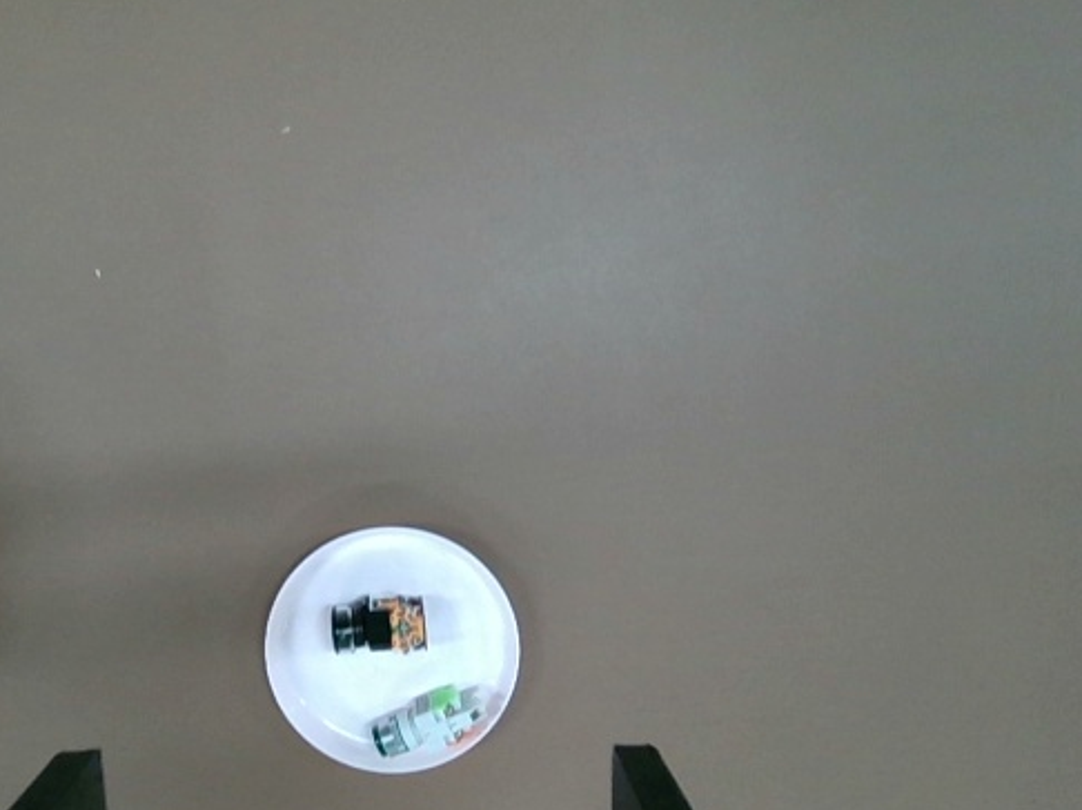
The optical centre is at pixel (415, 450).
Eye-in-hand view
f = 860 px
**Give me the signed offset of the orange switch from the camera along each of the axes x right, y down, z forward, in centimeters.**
(-2.3, 12.2, 60.8)

